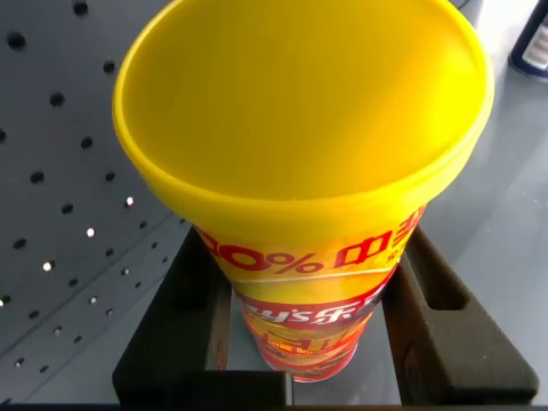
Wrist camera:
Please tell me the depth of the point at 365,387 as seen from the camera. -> 224 mm.
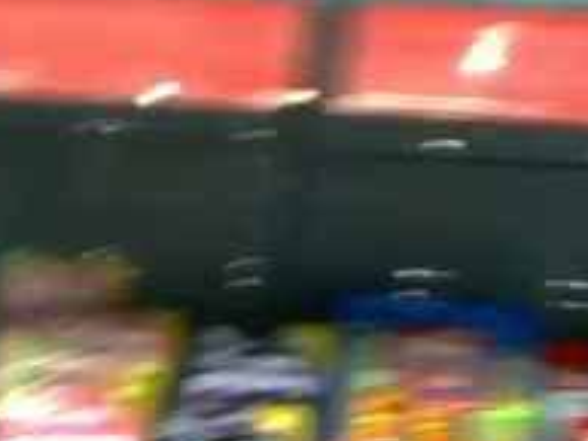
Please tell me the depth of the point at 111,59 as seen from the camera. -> 416 mm.
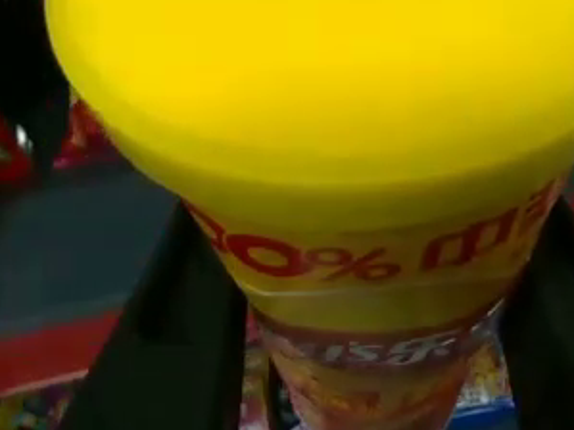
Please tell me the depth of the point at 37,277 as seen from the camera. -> 461 mm.
